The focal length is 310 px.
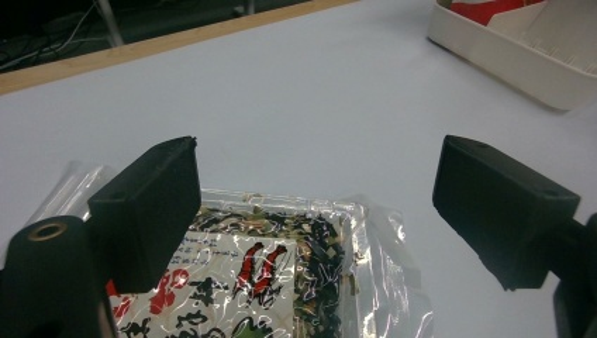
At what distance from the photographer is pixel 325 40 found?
0.425m

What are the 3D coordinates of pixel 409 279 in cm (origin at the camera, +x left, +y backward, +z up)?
(-7.5, -20.5, -7.4)

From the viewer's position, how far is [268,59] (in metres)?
0.379

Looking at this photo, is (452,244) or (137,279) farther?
(452,244)

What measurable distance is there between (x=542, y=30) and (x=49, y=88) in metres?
0.623

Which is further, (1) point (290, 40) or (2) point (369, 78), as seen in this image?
(1) point (290, 40)

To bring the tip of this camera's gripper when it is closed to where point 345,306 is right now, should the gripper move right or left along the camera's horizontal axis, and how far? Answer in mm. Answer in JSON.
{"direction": "right", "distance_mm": 24}

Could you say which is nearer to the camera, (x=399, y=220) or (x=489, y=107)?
(x=399, y=220)

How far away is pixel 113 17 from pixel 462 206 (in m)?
1.778

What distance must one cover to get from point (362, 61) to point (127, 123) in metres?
0.285

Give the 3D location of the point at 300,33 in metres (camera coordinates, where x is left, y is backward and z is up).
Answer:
(-0.003, -0.433, 0.194)

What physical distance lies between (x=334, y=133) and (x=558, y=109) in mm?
283

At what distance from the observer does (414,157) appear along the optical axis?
289mm

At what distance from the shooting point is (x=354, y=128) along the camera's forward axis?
0.307 meters

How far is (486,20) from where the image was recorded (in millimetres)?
405

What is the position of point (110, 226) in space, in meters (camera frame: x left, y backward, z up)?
(0.041, -0.066, -0.012)

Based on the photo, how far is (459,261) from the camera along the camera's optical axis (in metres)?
0.222

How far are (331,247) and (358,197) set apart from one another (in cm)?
5.7

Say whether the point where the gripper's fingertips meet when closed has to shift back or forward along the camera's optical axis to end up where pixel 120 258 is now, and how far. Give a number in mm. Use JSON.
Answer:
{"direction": "back", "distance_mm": 39}

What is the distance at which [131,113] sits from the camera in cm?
29.5

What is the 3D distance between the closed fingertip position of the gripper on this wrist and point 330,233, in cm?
12.3

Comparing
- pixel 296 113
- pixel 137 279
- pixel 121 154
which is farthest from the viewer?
pixel 296 113

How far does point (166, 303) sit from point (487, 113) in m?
0.365

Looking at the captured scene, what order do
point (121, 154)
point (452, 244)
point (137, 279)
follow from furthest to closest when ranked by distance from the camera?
point (121, 154), point (452, 244), point (137, 279)

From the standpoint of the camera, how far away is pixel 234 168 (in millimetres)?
258

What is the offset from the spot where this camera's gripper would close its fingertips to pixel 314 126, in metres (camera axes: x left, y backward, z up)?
(-0.012, -0.198, 0.038)

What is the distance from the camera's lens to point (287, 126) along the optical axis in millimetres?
302
